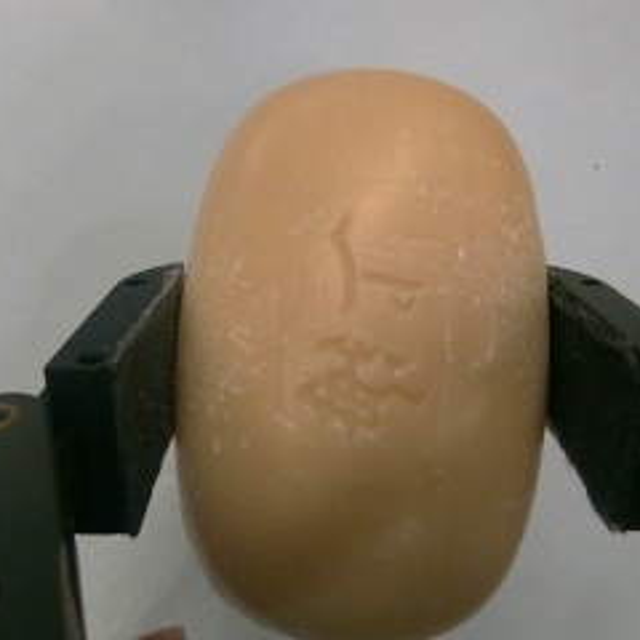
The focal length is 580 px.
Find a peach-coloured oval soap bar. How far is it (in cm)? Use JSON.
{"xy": [364, 326], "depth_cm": 7.9}
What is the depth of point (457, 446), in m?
0.080
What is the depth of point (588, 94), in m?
0.179
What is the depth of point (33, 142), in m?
0.171
